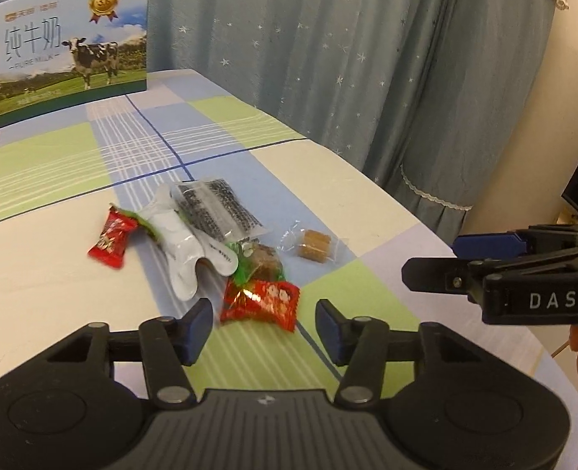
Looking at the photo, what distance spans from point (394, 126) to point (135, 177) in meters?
1.179

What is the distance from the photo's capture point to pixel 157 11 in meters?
0.518

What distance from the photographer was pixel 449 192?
1.128 m

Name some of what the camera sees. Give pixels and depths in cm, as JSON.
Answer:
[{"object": "checked tablecloth", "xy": [64, 165], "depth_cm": 26.1}]

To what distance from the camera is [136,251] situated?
0.204 metres

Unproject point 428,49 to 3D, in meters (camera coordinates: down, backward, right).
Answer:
(-0.730, -1.003, 0.571)

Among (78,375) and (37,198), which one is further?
(37,198)

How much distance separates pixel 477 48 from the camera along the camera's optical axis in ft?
2.505

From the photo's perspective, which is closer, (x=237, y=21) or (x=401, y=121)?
(x=237, y=21)

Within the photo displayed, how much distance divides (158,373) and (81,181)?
10.28 inches

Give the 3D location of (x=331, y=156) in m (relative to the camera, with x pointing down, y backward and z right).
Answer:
(-0.093, -0.362, 0.051)

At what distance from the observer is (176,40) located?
57.6cm

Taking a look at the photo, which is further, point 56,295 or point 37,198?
point 37,198

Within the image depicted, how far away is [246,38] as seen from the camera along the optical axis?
68.1 cm

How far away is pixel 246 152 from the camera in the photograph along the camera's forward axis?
0.331 m

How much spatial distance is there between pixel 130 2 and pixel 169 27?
245 mm

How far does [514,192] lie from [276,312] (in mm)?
1445

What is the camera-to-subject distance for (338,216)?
27.6 cm
